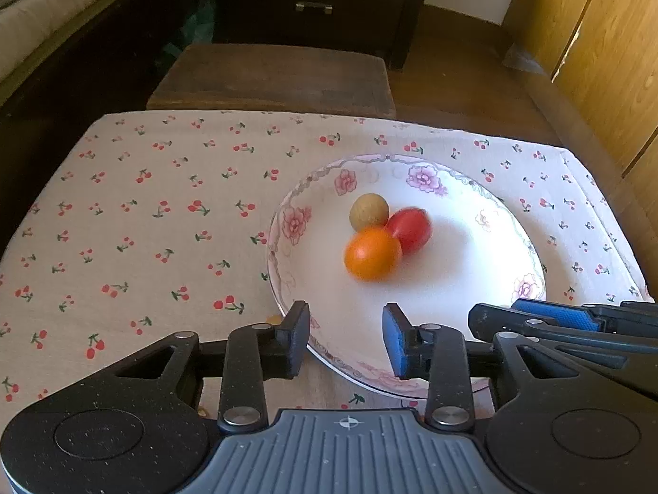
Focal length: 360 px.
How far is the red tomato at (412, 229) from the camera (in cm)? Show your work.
Actual span ≈ 2.9 cm
Edge pixels: (399, 210), (423, 246)
Span in pixels = √((423 - 399)² + (246 - 210)²) = 43 px
Depth = focal length · actual span / span in pixels = 360 · 2.9 / 43 = 24.3 cm
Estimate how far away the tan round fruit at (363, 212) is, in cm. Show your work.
Actual span ≈ 2.8 cm
Edge pixels: (349, 216), (389, 206)
Span in pixels = √((389 - 349)² + (216 - 206)²) = 41 px
Depth = focal length · actual span / span in pixels = 360 · 2.8 / 41 = 24.6 cm
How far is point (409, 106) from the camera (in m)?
0.84
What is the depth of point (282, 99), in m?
0.35
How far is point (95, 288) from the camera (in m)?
0.19
